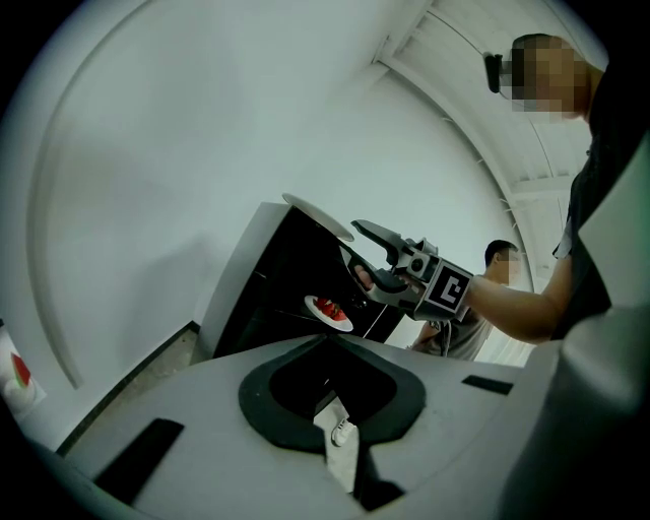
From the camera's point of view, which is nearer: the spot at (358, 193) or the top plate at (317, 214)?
The top plate at (317, 214).
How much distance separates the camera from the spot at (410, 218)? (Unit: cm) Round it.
Around 105 centimeters.
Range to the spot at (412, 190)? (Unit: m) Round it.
Around 1.02 meters.
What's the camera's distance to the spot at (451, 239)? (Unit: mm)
Around 1144 millimeters.
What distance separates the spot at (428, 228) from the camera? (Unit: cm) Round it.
Around 108 centimeters.
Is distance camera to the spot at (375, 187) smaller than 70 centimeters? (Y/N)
N.
